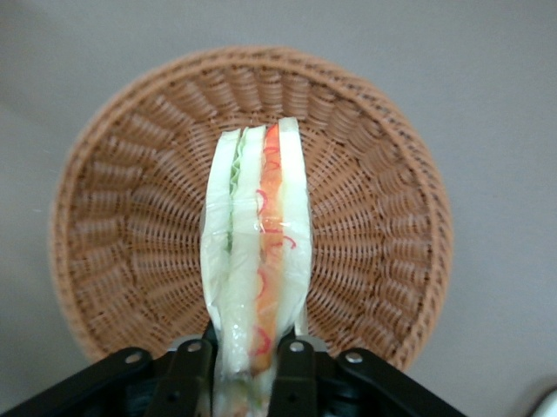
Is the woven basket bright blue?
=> No, it's brown.
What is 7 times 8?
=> 56
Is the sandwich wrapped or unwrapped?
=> The sandwich is wrapped in clear plastic.
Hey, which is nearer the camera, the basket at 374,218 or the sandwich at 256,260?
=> the sandwich
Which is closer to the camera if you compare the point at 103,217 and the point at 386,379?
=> the point at 386,379
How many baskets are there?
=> There is one basket.
